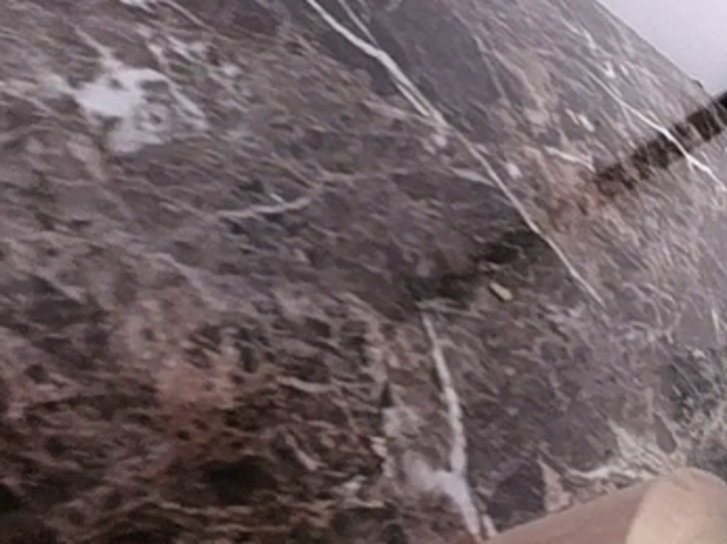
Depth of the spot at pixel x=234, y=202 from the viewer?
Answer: 163 mm
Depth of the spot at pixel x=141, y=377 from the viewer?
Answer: 127 mm
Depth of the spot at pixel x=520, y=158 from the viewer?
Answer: 277 mm
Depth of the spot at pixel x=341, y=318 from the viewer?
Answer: 169 mm
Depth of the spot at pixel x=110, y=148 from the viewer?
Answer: 145 mm
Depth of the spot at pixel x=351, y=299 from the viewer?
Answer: 175 mm
